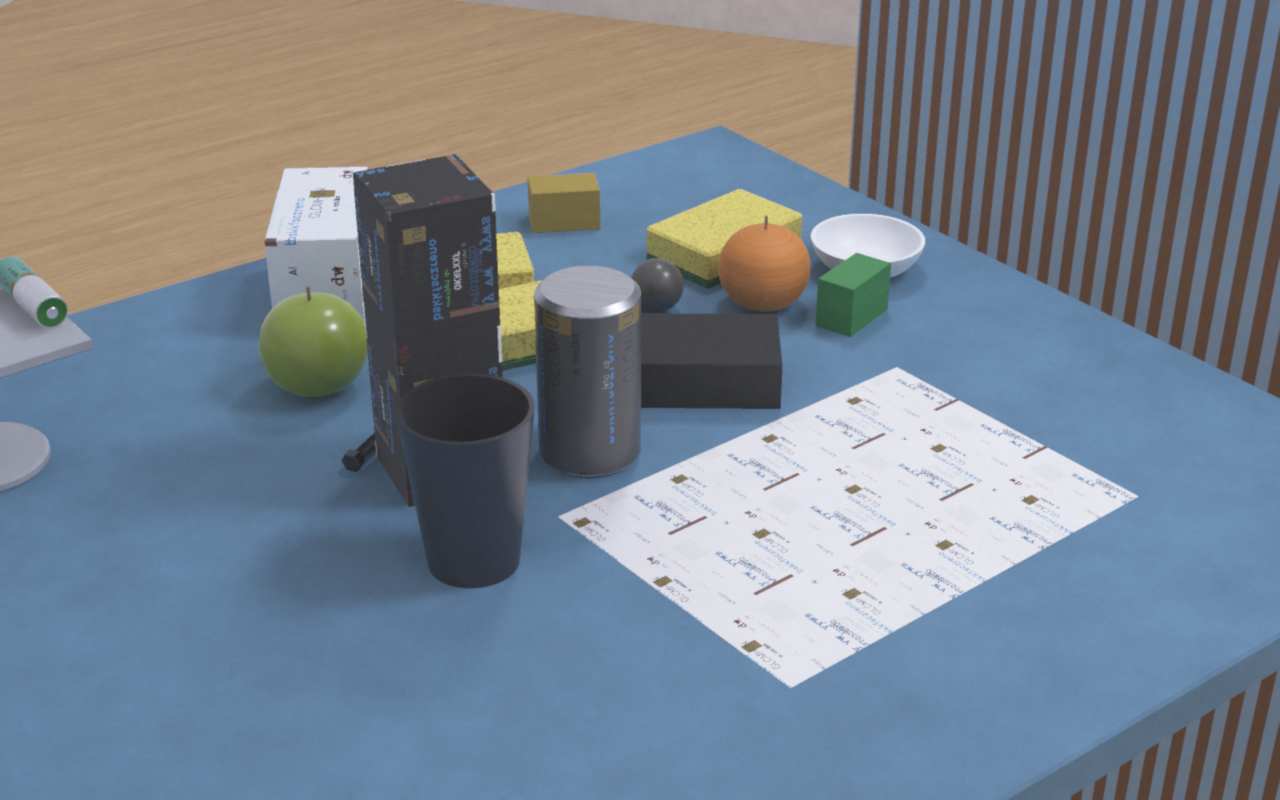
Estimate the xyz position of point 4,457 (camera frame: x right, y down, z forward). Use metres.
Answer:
(-0.407, 0.037, 1.174)

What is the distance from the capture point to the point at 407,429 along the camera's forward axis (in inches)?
40.01

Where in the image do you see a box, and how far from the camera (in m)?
(315, 236), 1.292 m

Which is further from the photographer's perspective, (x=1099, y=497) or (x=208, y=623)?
(x=1099, y=497)

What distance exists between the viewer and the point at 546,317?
111.6 cm

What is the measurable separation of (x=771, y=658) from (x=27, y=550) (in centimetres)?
45.1

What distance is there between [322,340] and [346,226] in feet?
0.41

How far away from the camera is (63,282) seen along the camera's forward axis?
10.456 feet

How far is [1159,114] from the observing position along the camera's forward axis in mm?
1487

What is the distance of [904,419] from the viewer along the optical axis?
1.23 m

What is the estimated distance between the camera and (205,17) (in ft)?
14.39

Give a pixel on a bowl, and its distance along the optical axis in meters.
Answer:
[868,240], 1.445 meters

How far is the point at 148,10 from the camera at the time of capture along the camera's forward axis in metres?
4.43

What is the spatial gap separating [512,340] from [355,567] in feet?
0.82

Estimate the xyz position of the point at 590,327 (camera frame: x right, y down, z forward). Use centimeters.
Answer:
(-3.0, -4.4, 110.7)

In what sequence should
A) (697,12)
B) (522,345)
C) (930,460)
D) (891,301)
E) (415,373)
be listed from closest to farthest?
(415,373) → (930,460) → (522,345) → (891,301) → (697,12)

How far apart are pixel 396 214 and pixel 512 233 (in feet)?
1.19

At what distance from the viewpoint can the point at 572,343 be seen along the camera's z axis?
1.11 metres

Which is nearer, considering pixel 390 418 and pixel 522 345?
pixel 390 418
